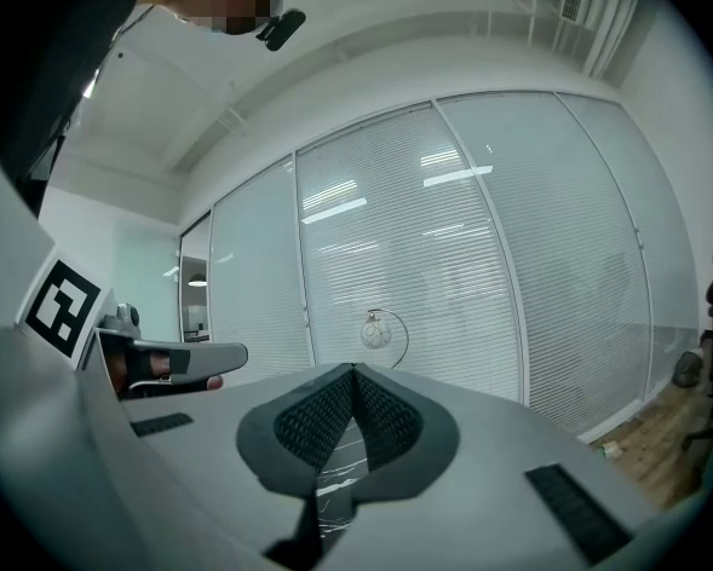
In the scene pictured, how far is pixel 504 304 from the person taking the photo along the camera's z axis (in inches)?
27.67

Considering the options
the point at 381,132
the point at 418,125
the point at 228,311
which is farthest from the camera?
the point at 228,311

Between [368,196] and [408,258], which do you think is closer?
[408,258]

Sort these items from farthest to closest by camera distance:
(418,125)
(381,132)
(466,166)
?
(381,132)
(418,125)
(466,166)

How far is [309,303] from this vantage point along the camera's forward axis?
1062mm

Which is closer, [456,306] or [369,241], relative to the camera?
[456,306]

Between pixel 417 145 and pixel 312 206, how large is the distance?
2.460 feet

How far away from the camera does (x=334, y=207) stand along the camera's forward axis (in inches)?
41.36

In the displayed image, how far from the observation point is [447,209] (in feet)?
2.665

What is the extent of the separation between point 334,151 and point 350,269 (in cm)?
85.7

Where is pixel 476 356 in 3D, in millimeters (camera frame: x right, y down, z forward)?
(555, 335, 736)

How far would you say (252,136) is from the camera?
150.7cm

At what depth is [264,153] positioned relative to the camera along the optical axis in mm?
1362

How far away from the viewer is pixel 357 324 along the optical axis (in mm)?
954

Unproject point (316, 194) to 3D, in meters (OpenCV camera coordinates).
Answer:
(-0.265, -0.602, 1.106)

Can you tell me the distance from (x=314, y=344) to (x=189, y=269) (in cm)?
461.1

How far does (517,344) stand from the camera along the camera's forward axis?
0.666 metres

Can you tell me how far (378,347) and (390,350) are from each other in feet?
0.678

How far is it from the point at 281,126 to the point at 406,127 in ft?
4.075

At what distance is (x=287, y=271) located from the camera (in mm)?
1128

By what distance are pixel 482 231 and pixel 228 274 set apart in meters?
1.820

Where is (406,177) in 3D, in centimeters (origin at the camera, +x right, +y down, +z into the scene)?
(27.7, -60.0, 89.8)
